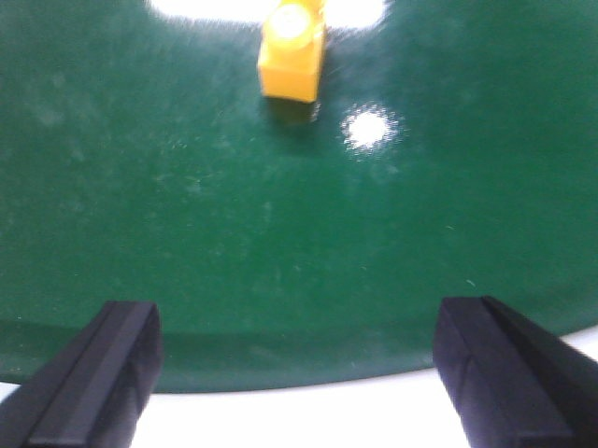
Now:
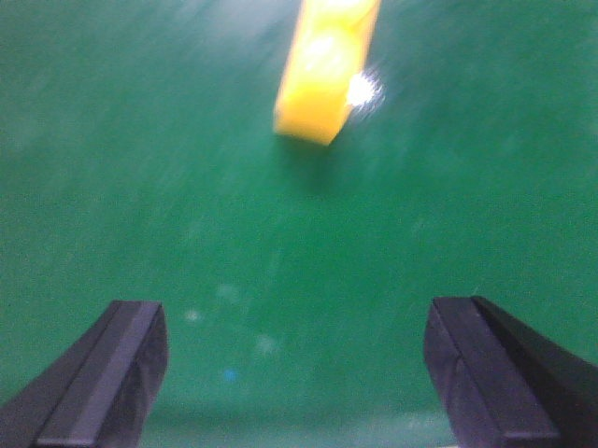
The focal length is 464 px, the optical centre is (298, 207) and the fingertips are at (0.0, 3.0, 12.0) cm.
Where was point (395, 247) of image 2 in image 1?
[374, 193]
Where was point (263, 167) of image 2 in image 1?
[253, 127]
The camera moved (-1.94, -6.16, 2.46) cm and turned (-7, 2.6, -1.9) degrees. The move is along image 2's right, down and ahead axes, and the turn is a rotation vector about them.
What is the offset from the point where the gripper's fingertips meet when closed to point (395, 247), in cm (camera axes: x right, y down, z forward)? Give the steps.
Match in image 1: (374, 193)
Lens distortion: small
Corrected for the turn = (374, 193) rotated by (7, -2.6, 1.9) degrees = (355, 138)
Disparity in y = 138 - 247 = -109 px
Pixels from centre = 138 - 207 = -69 px
Depth = (focal length × move down - pixels from centre × move ahead) / disparity = (464 × (-6.16) - (-69) × 2.46) / (-109) = (-2858.24 - (-169.74)) / (-109) = -2688.5 / (-109) = 24.7 cm
Right of the camera = (x - centre x) × depth / focal length = (395 - 298) × 24.7 / 464 = 5.2 cm
Down from the camera = (y - centre y) × depth / focal length = (247 - 207) × 24.7 / 464 = 2.1 cm
From the fingertips = (right, down, depth) - fingertips = (5.2, 2.1, 24.7) - (0.0, 3.0, 12.0) = (5.2, -0.9, 12.7) cm
Between the fingers? no
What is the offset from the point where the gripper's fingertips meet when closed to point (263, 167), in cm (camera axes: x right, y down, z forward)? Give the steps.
Match in image 1: (253, 127)
Lens distortion: small
Corrected for the turn = (253, 127) rotated by (7, -2.6, 1.9) degrees = (234, 65)
Disparity in y = 65 - 167 = -102 px
Pixels from centre = 65 - 207 = -142 px
Depth = (focal length × move down - pixels from centre × move ahead) / disparity = (464 × (-6.16) - (-142) × 2.46) / (-102) = (-2858.24 - (-349.32)) / (-102) = -2508.92 / (-102) = 24.6 cm
Right of the camera = (x - centre x) × depth / focal length = (263 - 298) × 24.6 / 464 = -1.9 cm
Down from the camera = (y - centre y) × depth / focal length = (167 - 207) × 24.6 / 464 = -2.1 cm
From the fingertips = (right, down, depth) - fingertips = (-1.9, -2.1, 24.6) - (0.0, 3.0, 12.0) = (-1.9, -5.1, 12.6) cm
Between the fingers? no
